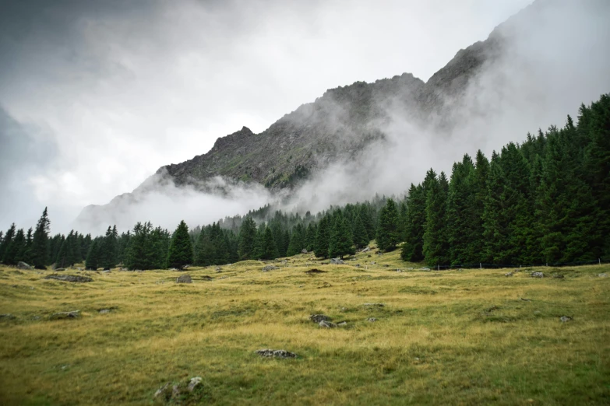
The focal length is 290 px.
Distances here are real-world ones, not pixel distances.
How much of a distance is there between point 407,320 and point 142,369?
1840 centimetres

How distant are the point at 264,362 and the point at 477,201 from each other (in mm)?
60033

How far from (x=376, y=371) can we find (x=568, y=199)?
163 feet

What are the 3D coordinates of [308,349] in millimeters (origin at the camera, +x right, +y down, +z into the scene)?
(191, 8996, 17922)

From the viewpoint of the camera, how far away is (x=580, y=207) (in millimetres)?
43781

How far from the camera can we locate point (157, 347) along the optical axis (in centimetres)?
1928

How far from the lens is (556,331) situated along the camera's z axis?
651 inches

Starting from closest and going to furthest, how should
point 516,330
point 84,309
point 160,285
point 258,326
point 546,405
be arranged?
point 546,405, point 516,330, point 258,326, point 84,309, point 160,285

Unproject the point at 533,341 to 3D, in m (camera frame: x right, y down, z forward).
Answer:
(12.20, 7.43, 15.64)

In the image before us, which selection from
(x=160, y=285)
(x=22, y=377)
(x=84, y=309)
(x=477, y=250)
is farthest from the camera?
(x=477, y=250)

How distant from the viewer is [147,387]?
13.2 meters

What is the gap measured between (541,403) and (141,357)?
63.5 feet

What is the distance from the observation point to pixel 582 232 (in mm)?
42562

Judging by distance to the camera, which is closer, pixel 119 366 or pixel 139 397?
pixel 139 397

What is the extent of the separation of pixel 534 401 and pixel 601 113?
57072 mm

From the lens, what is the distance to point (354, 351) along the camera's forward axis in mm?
16688

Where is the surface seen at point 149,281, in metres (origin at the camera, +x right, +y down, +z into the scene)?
(-29.48, 15.04, 55.62)

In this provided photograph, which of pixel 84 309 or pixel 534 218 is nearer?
pixel 84 309

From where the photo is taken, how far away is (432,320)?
22.6m

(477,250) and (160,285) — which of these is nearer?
(160,285)

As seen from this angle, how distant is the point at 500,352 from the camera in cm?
1472

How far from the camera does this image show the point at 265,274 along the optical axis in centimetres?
5759

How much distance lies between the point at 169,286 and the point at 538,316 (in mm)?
42663
